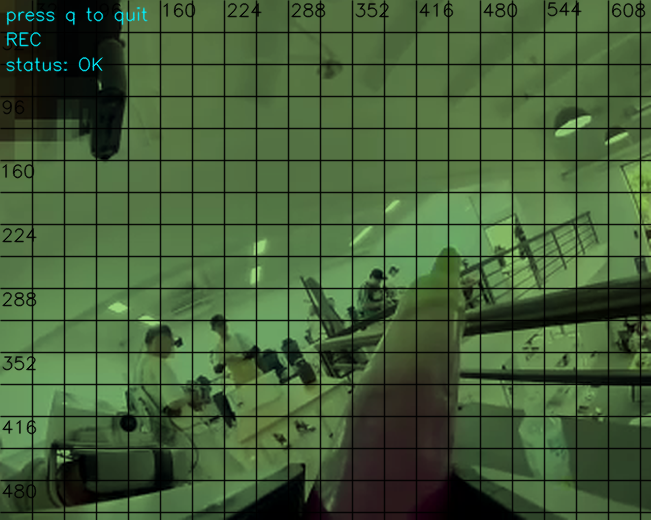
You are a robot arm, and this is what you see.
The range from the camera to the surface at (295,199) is 3.0 m.
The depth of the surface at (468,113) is 4.2 m.
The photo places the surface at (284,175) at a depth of 3.0 m.
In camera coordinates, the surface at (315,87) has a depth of 3.2 m.
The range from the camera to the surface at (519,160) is 4.4 m.
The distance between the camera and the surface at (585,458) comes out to 0.3 m.
